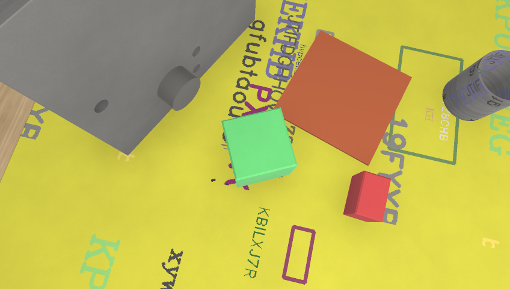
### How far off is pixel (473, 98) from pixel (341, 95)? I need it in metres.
0.108 metres

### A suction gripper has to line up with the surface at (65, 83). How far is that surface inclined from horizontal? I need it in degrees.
90°

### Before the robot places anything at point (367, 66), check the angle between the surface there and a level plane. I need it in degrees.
0°

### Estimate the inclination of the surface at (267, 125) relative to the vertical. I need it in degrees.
90°

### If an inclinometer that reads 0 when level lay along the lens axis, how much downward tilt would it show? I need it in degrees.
76°

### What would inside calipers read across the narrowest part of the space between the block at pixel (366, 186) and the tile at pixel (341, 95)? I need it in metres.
0.014 metres

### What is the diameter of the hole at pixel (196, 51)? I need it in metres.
0.010 metres

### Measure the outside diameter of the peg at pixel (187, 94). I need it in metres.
0.033 metres

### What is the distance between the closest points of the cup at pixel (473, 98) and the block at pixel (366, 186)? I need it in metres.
0.103 metres

